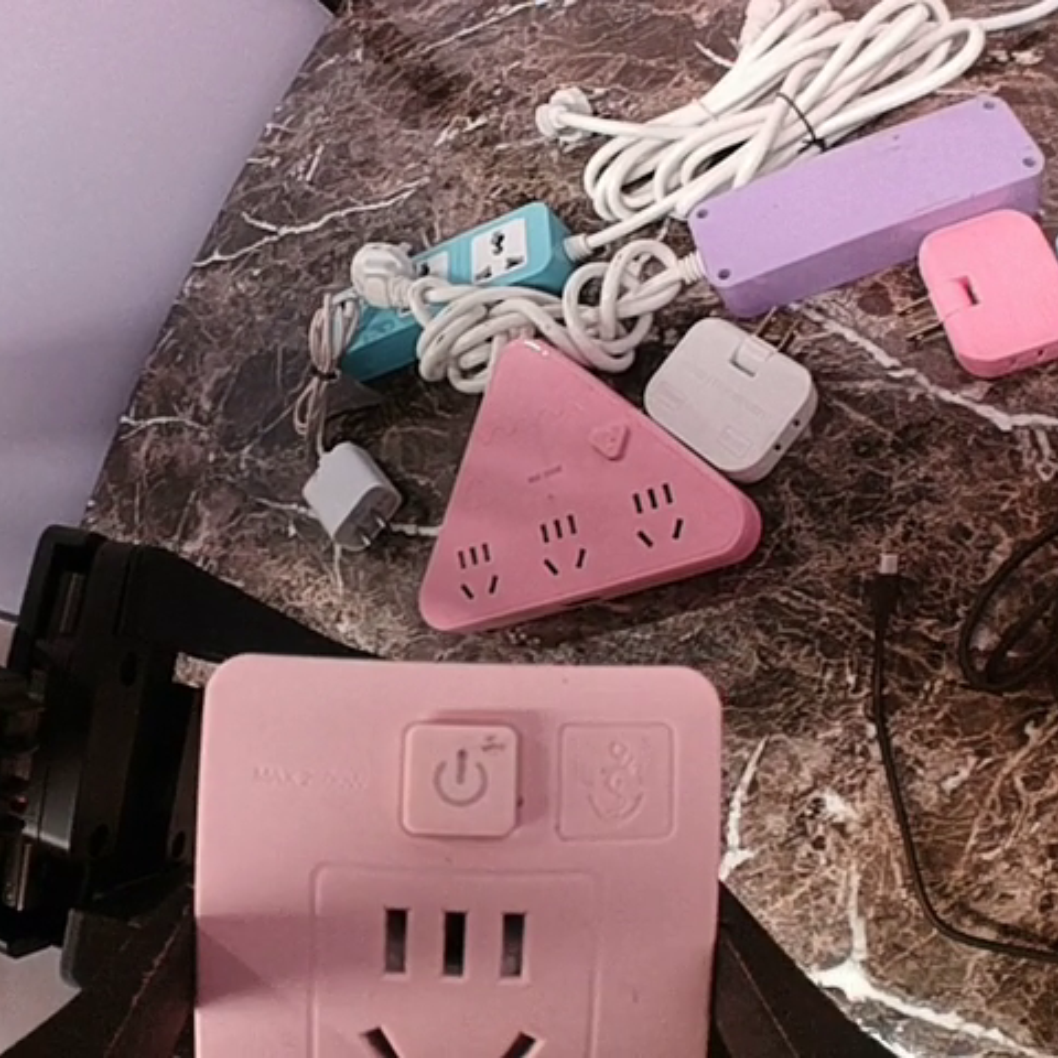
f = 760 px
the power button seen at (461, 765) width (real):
1.2 centimeters
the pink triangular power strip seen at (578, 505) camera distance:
29.9 centimeters
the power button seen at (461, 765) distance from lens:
7.6 centimeters
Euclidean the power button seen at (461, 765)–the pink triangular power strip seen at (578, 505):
23.1 centimeters
